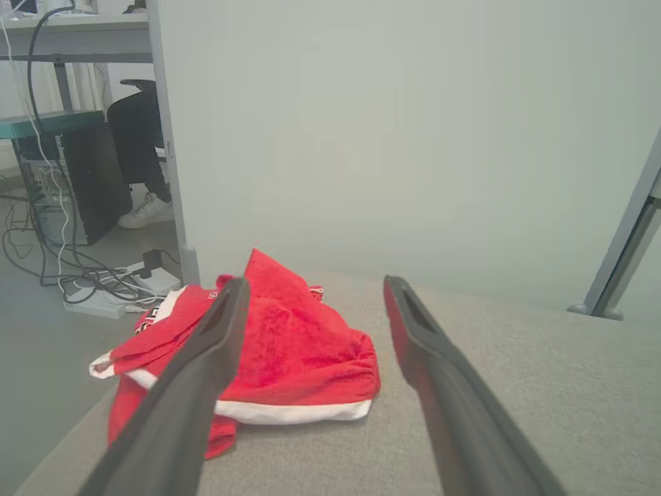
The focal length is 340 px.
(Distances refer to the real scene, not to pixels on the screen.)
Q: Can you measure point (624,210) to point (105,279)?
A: 143.2cm
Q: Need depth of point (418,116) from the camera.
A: 66.1cm
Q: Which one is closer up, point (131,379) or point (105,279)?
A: Point (131,379)
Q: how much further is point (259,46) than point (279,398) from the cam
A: 40.4cm
